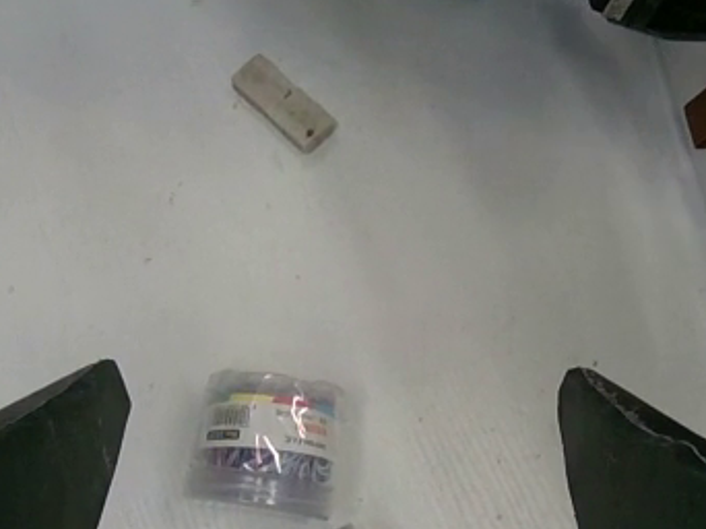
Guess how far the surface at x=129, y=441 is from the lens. Roughly 14.1 inches
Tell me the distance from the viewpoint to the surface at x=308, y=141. Roughly 15.4 inches
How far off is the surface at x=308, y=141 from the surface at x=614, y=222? Roughly 5.9 inches
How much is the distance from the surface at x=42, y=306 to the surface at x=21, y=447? Roughly 11.5 inches
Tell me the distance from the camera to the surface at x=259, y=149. Roughly 15.9 inches
